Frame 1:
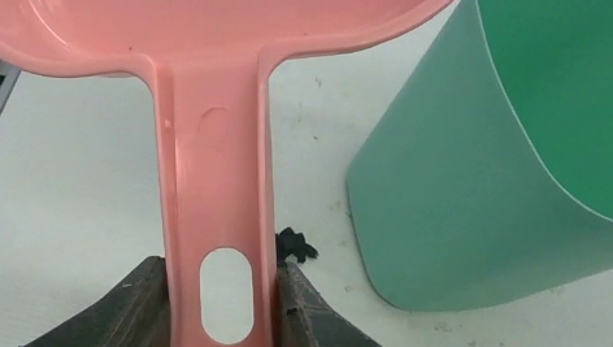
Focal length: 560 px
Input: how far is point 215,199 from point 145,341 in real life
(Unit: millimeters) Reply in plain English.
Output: The 3D distance between point 145,341 and point 215,199 comes to 51 mm.
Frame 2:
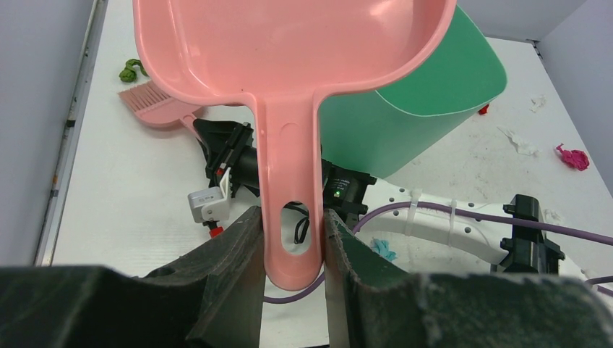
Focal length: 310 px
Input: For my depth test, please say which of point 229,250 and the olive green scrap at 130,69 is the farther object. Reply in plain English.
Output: Of the pair point 229,250 and the olive green scrap at 130,69, the one farther out is the olive green scrap at 130,69.
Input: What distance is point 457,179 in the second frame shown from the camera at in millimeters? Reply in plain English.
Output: The distance between the lens and point 457,179 in the second frame shown is 635 mm.
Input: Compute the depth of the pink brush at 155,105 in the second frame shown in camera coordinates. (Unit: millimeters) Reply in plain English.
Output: The distance from the camera to the pink brush at 155,105 in the second frame shown is 512 mm.
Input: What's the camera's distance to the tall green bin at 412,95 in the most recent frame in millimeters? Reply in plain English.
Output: The distance between the camera and the tall green bin at 412,95 in the most recent frame comes out to 526 mm.
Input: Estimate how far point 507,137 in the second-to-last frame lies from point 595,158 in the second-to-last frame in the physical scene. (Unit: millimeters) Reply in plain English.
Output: The real-world distance between point 595,158 in the second-to-last frame and point 507,137 in the second-to-last frame is approximately 220 mm.
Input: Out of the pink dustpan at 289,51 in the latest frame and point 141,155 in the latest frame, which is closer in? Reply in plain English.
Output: From the camera's viewpoint, the closer of the pink dustpan at 289,51 in the latest frame and point 141,155 in the latest frame is the pink dustpan at 289,51 in the latest frame.
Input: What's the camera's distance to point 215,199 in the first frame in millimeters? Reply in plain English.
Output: Relative to the camera, point 215,199 in the first frame sits at a depth of 132 mm.
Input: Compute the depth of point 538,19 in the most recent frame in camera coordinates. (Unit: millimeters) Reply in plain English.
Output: The distance between the camera and point 538,19 in the most recent frame comes out to 869 mm.
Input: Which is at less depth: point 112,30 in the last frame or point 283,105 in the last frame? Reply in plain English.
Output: In the depth comparison of point 112,30 in the last frame and point 283,105 in the last frame, the closer one is point 283,105 in the last frame.
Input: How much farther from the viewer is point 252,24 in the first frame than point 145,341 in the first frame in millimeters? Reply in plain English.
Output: Relative to the camera, point 252,24 in the first frame is deeper than point 145,341 in the first frame by 76 mm.
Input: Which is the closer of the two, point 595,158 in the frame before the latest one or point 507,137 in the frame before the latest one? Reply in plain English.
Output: Of point 595,158 in the frame before the latest one and point 507,137 in the frame before the latest one, the lower depth value goes to point 507,137 in the frame before the latest one.
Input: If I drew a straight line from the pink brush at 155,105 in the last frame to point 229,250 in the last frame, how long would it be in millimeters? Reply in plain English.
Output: The straight-line distance between the pink brush at 155,105 in the last frame and point 229,250 in the last frame is 498 mm.
